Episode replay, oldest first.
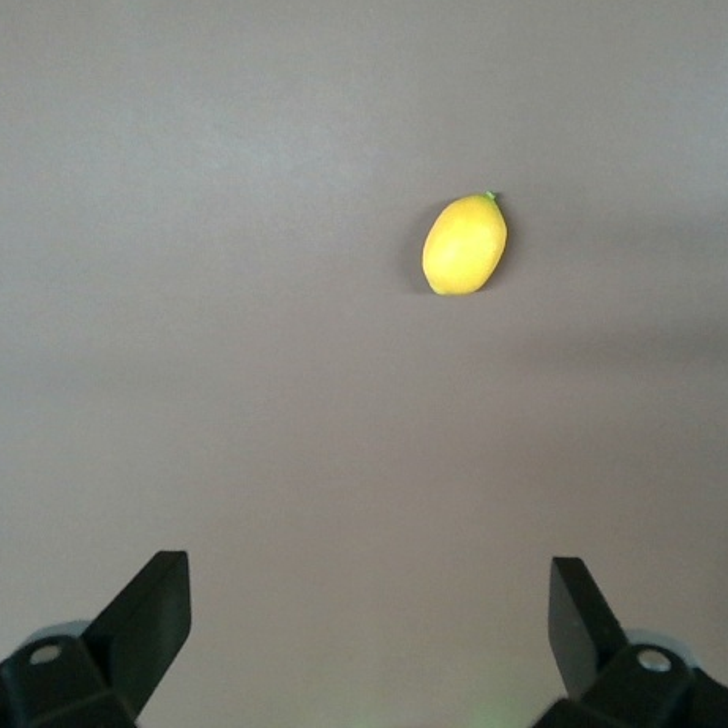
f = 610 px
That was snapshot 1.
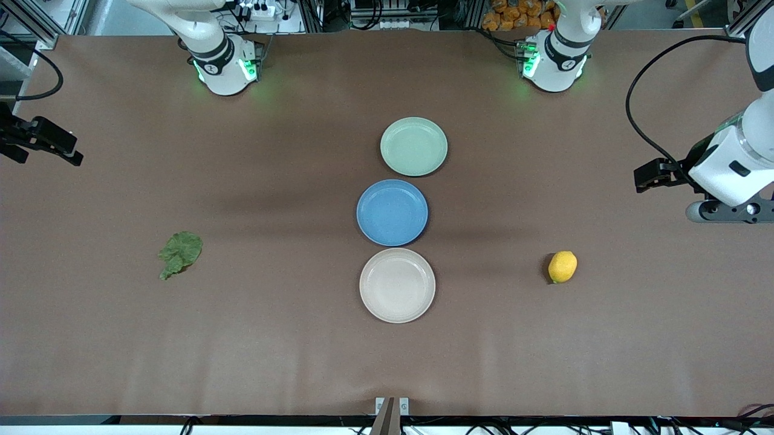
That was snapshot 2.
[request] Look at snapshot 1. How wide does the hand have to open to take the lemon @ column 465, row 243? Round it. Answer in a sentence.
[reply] The width across the lemon @ column 465, row 243 works out to 7 cm.
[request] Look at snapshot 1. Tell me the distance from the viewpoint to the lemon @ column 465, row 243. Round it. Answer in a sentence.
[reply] The range from the camera to the lemon @ column 465, row 243 is 49 cm.
